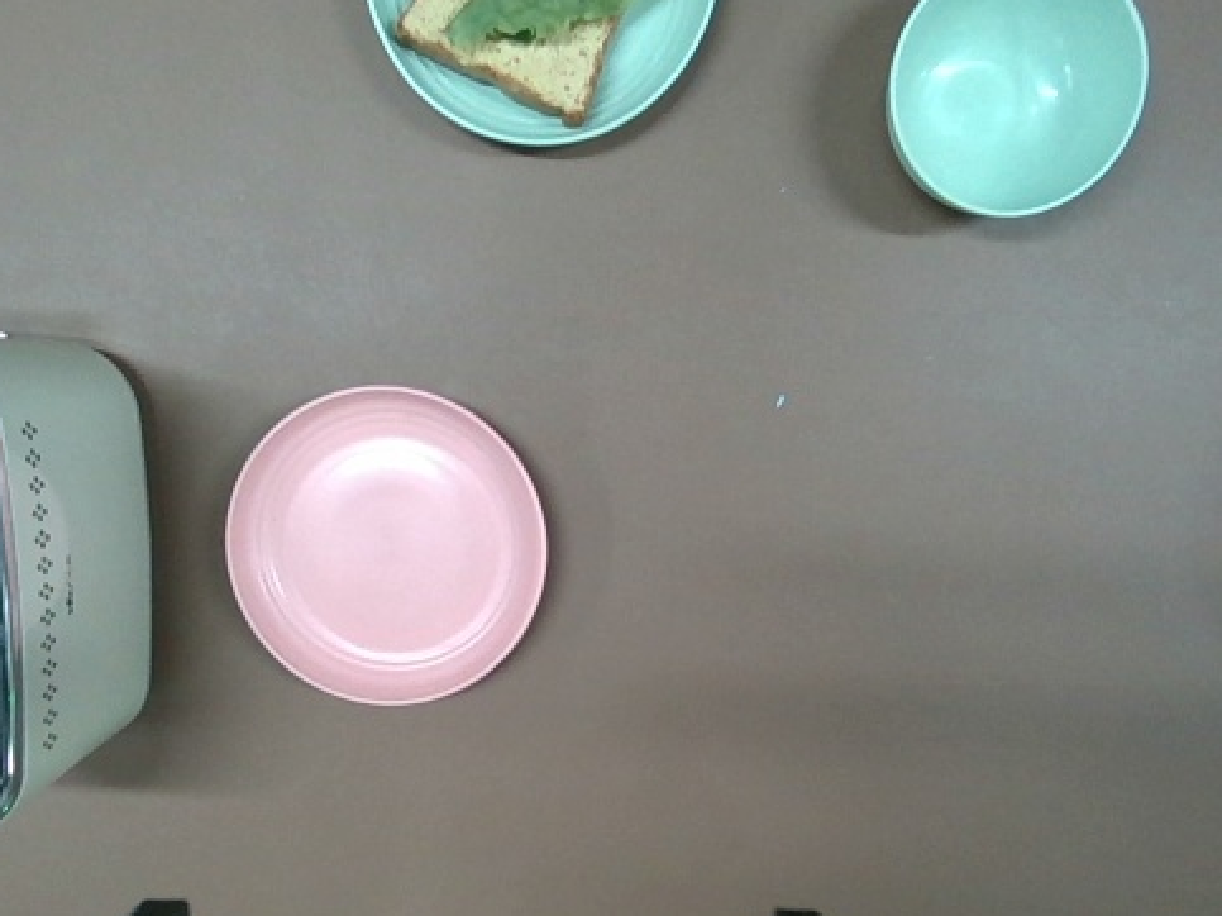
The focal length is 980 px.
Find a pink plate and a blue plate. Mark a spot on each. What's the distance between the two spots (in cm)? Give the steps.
Pink plate: at (388, 537), depth ≈ 62.2 cm
Blue plate: at (669, 18), depth ≈ 55.1 cm
Difference in the image plane ≈ 33.6 cm
Depth difference = 62.2 - 55.1 = 7.1 cm
Straight-line distance = √(difference in the image plane² + depth difference²) = √(33.6² + 7.1²) = 34.3 cm
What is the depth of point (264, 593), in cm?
62.0
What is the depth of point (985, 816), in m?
0.646
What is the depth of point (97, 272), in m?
0.599
